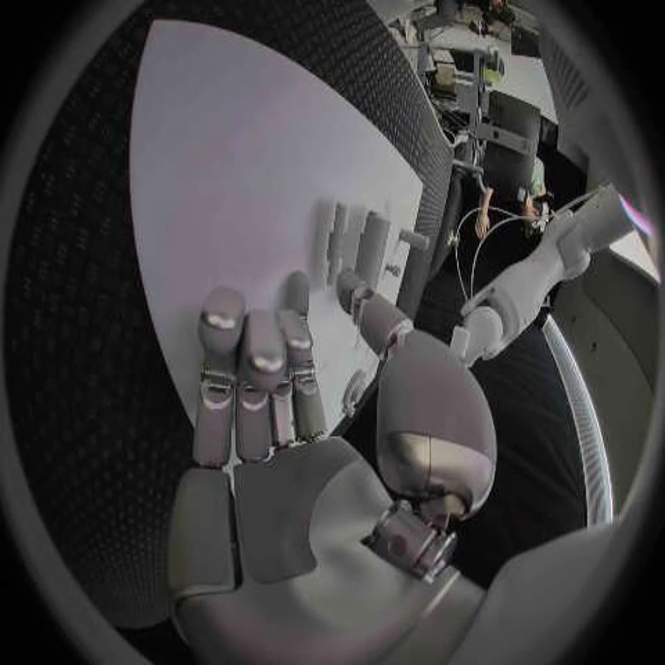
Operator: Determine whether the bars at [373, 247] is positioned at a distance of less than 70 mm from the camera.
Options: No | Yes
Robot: No
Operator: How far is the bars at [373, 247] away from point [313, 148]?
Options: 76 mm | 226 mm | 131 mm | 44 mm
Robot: 76 mm
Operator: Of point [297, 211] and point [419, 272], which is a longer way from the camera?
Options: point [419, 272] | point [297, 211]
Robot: point [419, 272]
